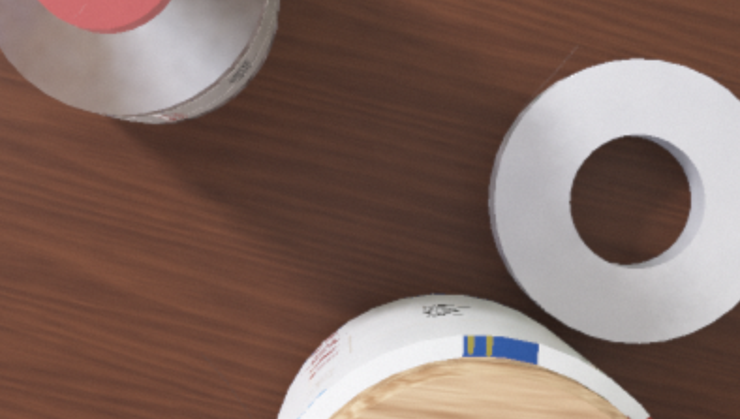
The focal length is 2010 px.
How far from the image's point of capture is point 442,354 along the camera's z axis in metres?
0.374

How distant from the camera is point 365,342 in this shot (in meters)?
0.418

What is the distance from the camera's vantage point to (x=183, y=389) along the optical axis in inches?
19.74

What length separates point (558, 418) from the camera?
0.357 m

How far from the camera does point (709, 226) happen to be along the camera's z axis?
48.3cm

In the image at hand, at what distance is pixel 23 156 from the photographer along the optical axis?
0.500 m

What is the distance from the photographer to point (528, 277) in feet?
1.585
